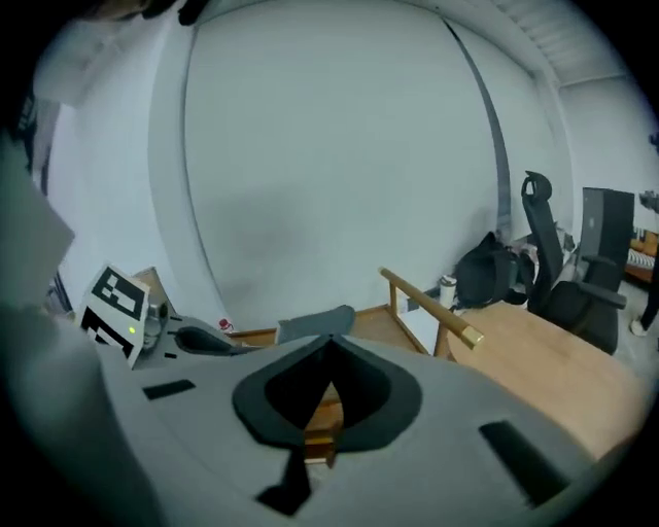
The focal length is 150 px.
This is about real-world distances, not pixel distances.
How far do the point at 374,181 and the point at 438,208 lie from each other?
1.195ft

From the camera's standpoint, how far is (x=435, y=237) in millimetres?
699

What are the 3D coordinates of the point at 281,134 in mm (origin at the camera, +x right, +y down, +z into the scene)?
(-193, -484, 484)

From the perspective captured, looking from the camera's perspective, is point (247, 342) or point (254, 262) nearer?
point (247, 342)

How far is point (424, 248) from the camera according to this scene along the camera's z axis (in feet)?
2.317

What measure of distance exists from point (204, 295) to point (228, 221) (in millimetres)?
324

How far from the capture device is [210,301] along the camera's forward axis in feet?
1.828

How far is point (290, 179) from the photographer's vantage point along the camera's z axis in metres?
0.539

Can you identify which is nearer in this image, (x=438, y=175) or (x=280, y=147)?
(x=280, y=147)

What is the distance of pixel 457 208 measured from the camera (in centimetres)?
67.9

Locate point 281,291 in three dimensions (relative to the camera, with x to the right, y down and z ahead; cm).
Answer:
(-21.4, 13.3, 63.5)

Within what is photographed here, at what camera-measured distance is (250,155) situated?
489 mm

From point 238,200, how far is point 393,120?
2.415 ft

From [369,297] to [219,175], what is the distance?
0.831 meters

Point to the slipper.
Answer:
(314,322)

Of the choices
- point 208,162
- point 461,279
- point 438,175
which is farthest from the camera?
point 461,279

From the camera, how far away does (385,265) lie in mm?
690

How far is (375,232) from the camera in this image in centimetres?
64.4
